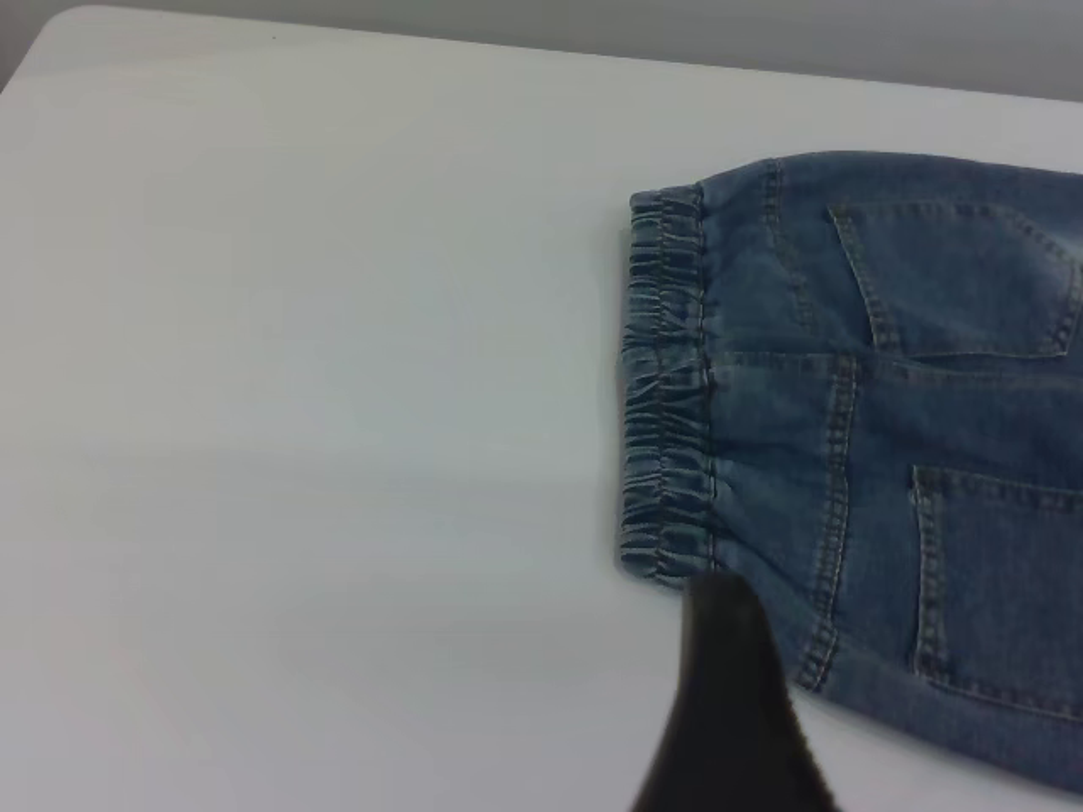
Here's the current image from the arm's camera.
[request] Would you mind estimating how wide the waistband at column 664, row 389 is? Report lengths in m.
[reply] 0.043 m
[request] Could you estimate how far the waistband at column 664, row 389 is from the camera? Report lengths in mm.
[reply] 520 mm
